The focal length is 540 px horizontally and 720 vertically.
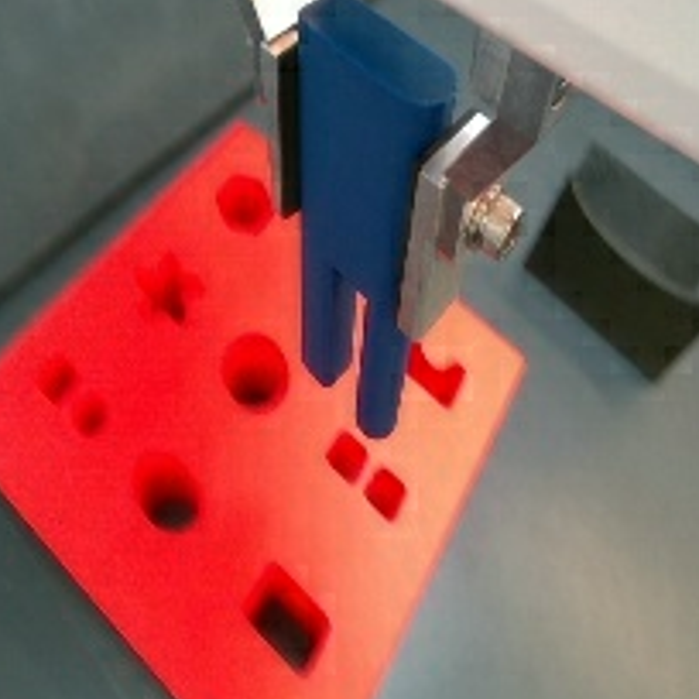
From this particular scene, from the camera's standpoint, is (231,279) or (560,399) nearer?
(231,279)

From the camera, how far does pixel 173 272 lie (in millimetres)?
325

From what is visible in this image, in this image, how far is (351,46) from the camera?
11.3 centimetres

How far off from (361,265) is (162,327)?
197 millimetres

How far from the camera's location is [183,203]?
0.34 meters

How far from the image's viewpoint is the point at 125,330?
29.5 centimetres

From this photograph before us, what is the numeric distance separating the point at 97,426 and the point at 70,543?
0.06 meters

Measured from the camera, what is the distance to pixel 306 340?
0.18 metres

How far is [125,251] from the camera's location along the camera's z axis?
0.32 m

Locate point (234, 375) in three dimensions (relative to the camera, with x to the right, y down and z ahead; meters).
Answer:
(-0.068, 0.011, 0.316)

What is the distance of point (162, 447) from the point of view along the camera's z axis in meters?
0.27

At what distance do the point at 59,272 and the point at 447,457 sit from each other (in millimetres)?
275

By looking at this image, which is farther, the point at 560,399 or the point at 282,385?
the point at 560,399

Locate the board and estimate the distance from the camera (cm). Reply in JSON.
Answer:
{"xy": [155, 426], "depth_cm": 27.6}

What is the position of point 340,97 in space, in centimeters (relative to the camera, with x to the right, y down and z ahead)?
(-0.2, -4.2, 11.8)

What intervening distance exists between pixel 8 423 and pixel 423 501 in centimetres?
21.5

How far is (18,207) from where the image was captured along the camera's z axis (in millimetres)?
343

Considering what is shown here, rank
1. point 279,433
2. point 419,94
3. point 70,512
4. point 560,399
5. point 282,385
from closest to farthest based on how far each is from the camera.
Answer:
point 419,94 < point 70,512 < point 279,433 < point 282,385 < point 560,399
